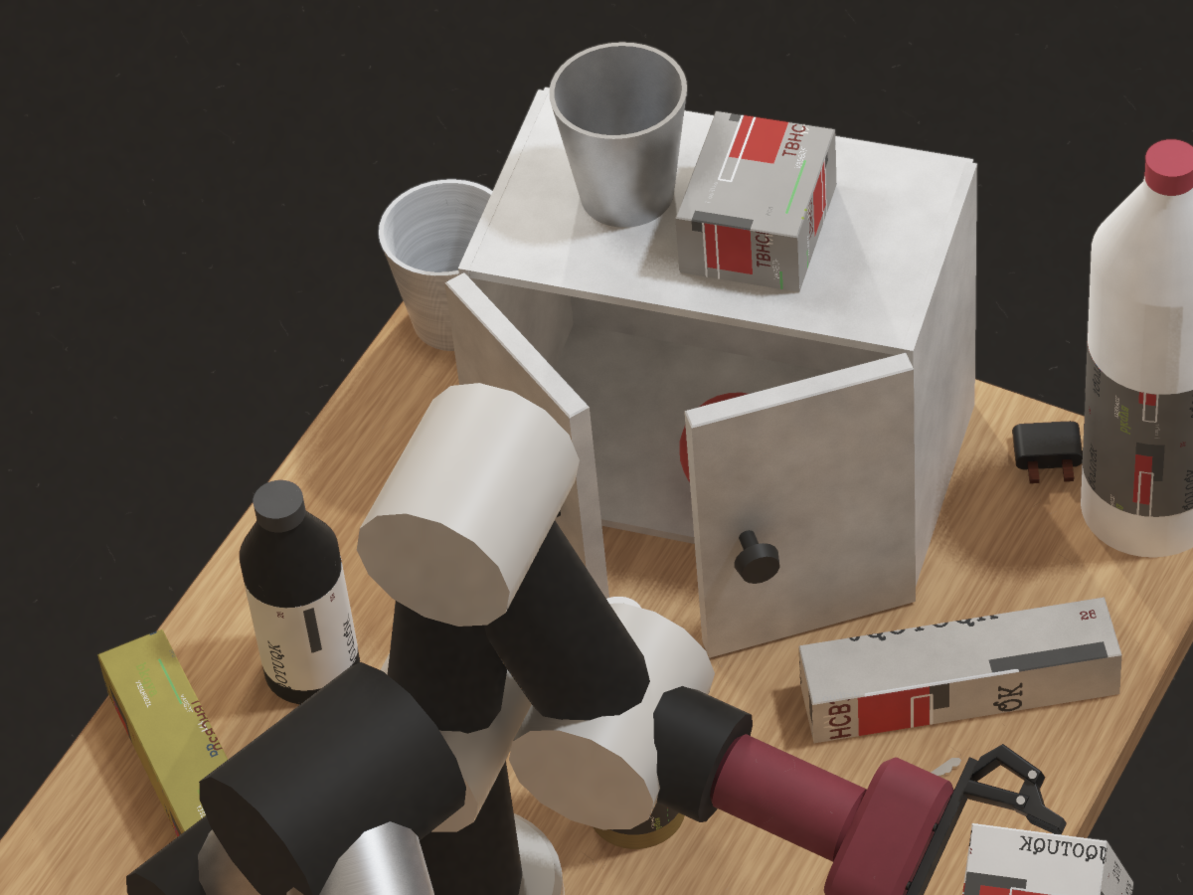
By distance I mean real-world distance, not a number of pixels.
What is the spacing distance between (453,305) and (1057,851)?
567 mm

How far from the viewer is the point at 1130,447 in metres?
2.346

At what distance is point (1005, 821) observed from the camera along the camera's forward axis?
2.297m

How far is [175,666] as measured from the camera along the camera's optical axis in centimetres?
236.4

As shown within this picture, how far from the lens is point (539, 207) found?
234.7 cm

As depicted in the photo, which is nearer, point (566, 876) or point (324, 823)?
point (324, 823)

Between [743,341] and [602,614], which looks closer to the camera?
[602,614]

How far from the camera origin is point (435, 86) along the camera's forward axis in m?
4.033

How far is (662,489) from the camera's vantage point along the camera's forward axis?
8.121 ft

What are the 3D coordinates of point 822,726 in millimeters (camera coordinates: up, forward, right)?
(-169, 2331, 137)

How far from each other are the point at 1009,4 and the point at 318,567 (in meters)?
1.926

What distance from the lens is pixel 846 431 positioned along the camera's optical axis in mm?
2265

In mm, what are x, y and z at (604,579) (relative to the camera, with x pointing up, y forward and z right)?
(-81, 2359, 5)

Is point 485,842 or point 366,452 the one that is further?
point 366,452

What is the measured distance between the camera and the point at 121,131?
13.190 ft

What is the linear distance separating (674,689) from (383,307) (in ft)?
5.834

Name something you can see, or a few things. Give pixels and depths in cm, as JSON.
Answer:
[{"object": "bottle", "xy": [1142, 365], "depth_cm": 228.7}, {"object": "box", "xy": [959, 669], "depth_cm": 232.2}]

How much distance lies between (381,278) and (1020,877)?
1990 mm
